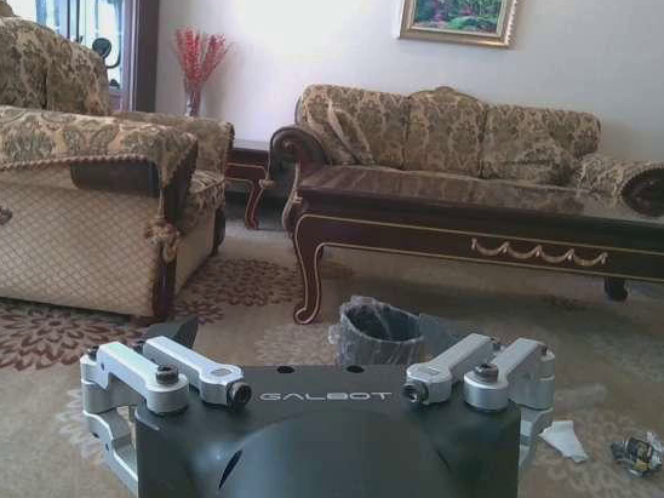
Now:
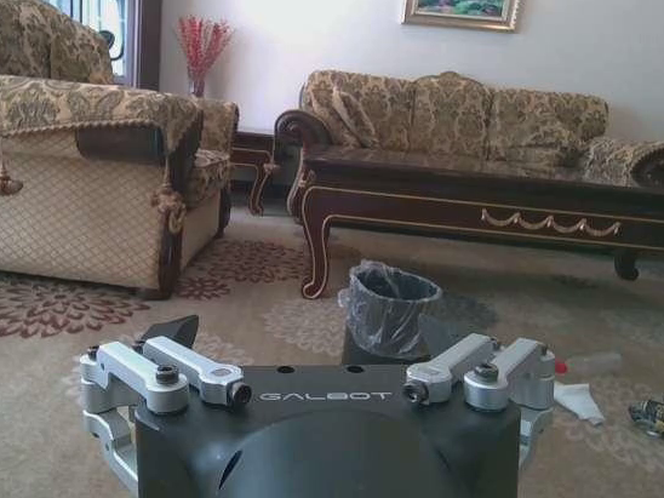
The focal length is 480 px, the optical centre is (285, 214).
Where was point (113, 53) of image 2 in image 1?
[109, 62]
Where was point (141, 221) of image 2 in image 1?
[135, 250]
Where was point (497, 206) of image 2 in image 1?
[487, 236]
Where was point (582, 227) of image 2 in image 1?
[570, 257]
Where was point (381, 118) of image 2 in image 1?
[375, 133]
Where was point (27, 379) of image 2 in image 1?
[21, 416]
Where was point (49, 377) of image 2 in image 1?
[43, 414]
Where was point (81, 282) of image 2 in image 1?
[76, 309]
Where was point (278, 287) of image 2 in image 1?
[271, 311]
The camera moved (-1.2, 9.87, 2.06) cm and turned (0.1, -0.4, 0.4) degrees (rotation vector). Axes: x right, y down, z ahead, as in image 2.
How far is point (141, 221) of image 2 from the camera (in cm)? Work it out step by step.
Match in image 1: (135, 250)
Lens distortion: small
Without the rotation = (135, 250) rotated by (-0.1, 0.4, -0.4) degrees = (139, 252)
Shift in y = 252 - 221 = 31 px
Pixels from centre = 252 - 214 = 38 px
Depth = (focal length * move down - pixels from centre * move ahead) / shift = (480 * 9.87 - 38 * 2.06) / 31 = (4737.6 - 78.28) / 31 = 4659.32 / 31 = 150.3 cm
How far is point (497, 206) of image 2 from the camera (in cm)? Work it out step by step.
Match in image 1: (487, 236)
Lens distortion: small
Without the rotation = (487, 236) rotated by (-0.1, 0.4, -0.4) degrees = (491, 235)
Shift in y = 235 - 206 = 29 px
Pixels from centre = 235 - 214 = 21 px
Depth = (focal length * move down - pixels from centre * move ahead) / shift = (480 * 9.87 - 21 * 2.06) / 29 = (4737.6 - 43.26) / 29 = 4694.34 / 29 = 161.9 cm
